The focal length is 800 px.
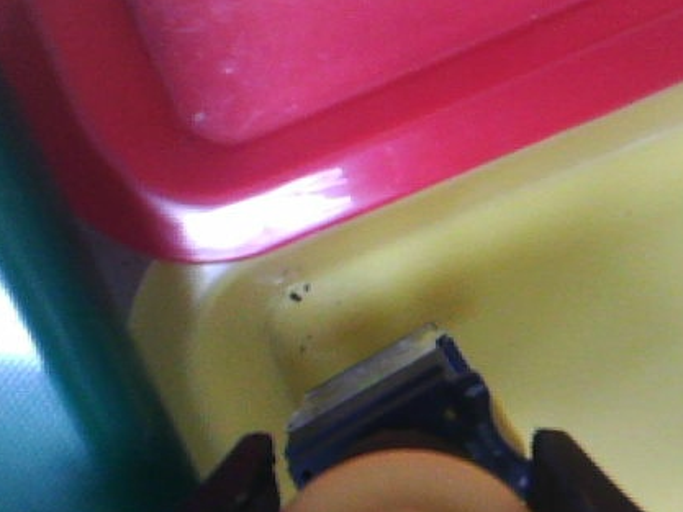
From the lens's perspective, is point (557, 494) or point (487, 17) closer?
point (557, 494)

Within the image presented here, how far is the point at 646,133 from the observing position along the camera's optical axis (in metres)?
0.19

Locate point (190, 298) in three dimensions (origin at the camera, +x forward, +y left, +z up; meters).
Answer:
(0.175, 0.032, -0.009)

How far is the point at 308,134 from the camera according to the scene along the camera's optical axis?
182 millimetres

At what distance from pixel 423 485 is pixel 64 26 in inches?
4.93

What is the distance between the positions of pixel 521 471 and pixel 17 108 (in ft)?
0.33

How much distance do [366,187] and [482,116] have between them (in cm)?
2.8

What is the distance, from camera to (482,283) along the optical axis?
0.20 m

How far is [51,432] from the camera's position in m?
0.14

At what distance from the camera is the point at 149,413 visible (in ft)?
0.46

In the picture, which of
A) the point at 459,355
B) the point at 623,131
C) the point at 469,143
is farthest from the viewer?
the point at 623,131

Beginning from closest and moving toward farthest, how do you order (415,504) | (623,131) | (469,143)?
1. (415,504)
2. (469,143)
3. (623,131)

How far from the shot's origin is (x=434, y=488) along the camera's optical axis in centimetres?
9.4

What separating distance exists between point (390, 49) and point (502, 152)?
1.80 inches

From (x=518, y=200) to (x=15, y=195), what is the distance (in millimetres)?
112

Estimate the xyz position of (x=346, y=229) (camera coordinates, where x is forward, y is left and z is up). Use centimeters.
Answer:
(19.3, -0.1, 0.6)

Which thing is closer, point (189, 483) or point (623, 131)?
point (189, 483)

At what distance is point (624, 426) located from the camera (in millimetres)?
199

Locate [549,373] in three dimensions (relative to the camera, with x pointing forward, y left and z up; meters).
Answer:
(0.199, -0.052, -0.030)

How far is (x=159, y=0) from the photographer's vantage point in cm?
19.6

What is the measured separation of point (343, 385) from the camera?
14.8 cm

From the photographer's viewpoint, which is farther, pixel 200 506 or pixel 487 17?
pixel 487 17
